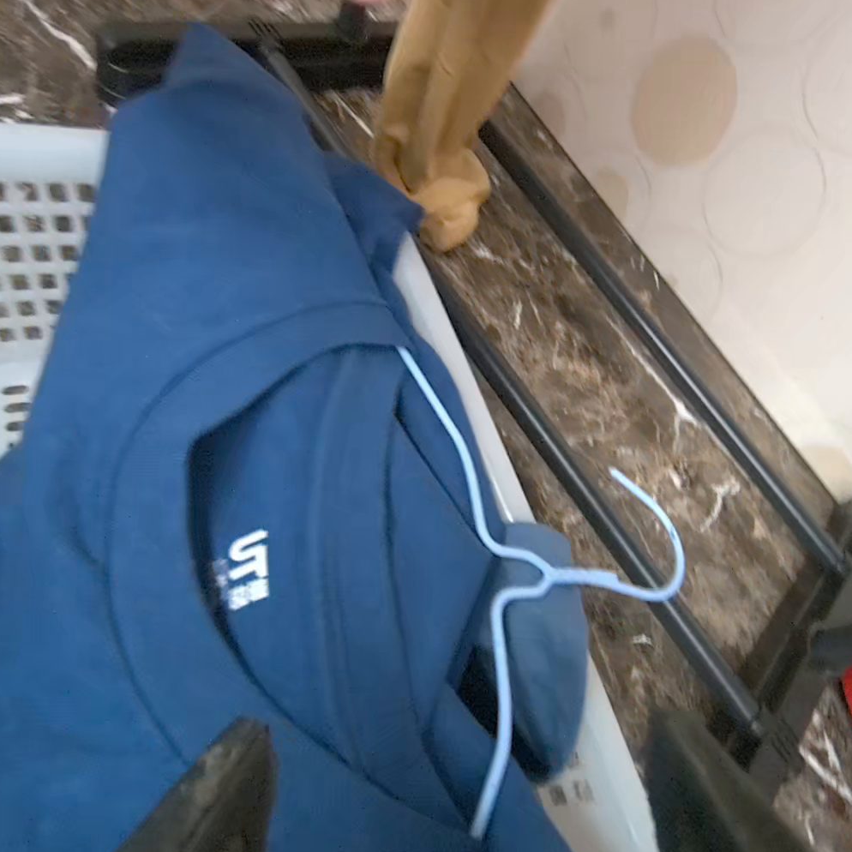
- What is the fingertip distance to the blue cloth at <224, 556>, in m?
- 0.116 m
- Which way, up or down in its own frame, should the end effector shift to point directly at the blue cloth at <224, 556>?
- down
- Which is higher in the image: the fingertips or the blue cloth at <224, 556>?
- the blue cloth at <224, 556>
